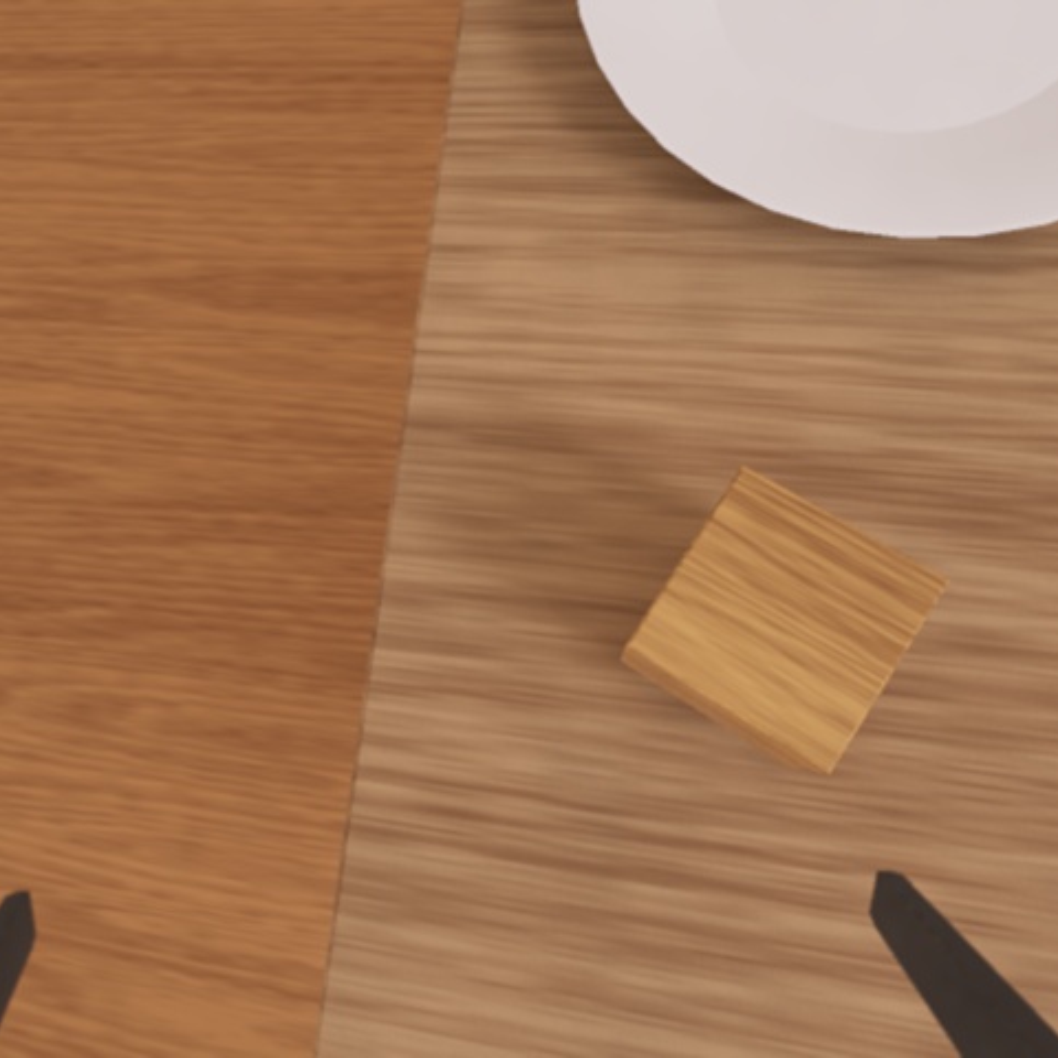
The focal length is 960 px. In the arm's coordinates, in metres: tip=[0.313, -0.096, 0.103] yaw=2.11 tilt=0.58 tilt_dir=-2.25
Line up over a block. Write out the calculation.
Block: pixel (783, 622)
Going straight down, the gripper lands at: (537, 801)
Error right in the picture ≈ 0.061 m
Error up in the picture ≈ 0.043 m
Picture right, in the arm's axes = (cos(yaw), sin(yaw)) = (cos(2.11), sin(2.11)) = (-0.513, 0.858)
Picture up, in the arm's axes = (-sin(yaw), cos(yaw)) = (-0.858, -0.513)
Move = error right · picture right + error up · picture up = 0.061 · (-0.513, 0.858) + 0.043 · (-0.858, -0.513) = (-0.068, 0.030) m
Target = tip + move = (0.313, -0.096) + (-0.068, 0.030) = (0.245, -0.066) m
Length of the move = √((-0.068)² + 0.030²) = 0.074 m
Lined up to begin with (within 0.02 m)? 0.074 ≥ 0.02, so no
